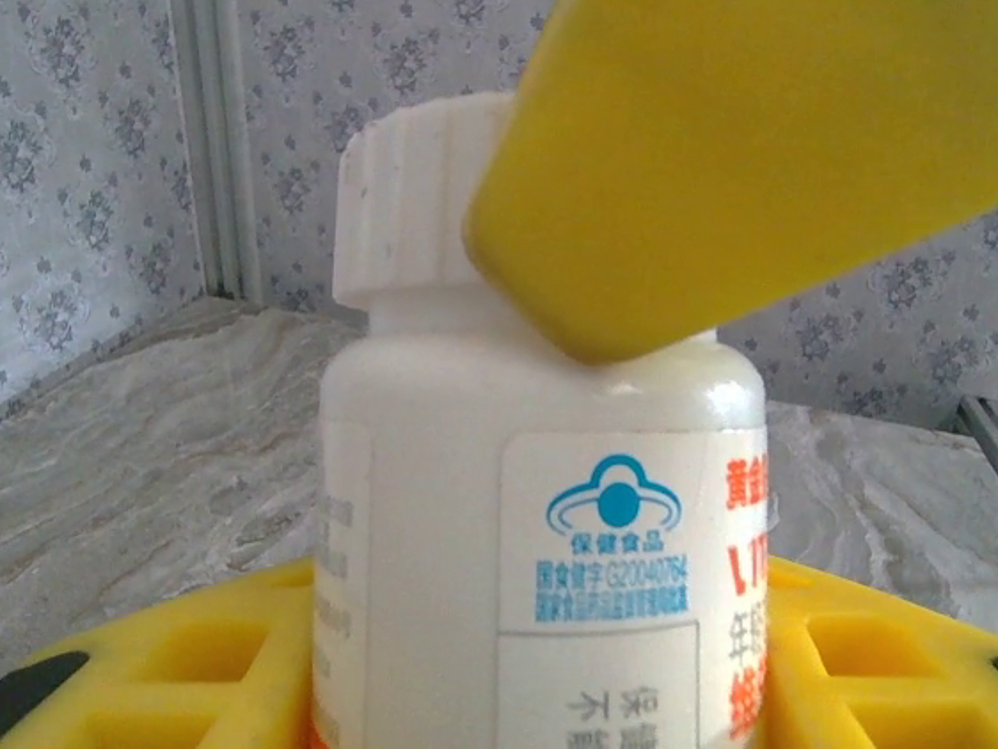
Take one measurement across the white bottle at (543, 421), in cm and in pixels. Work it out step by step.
Real size ~ 3.9 cm
Opposite edges: (322, 421), (764, 421)
Size in the image = 764 - 322 = 442 px
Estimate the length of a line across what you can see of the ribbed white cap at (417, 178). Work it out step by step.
Real size ~ 1.5 cm
Opposite edges: (399, 288), (430, 102)
Size in the image = sqrt((430 - 399)**2 + (288 - 102)**2) = 189 px
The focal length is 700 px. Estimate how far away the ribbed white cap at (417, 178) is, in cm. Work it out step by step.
Depth = focal length * real size / size in the image = 700 * 1.5 / 189 = 5.6 cm
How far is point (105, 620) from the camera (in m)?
0.347
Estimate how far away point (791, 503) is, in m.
0.475
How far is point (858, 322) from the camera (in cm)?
62.6
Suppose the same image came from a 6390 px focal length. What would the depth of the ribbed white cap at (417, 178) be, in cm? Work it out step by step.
Depth = focal length * real size / size in the image = 6390 * 1.5 / 189 = 50.7 cm
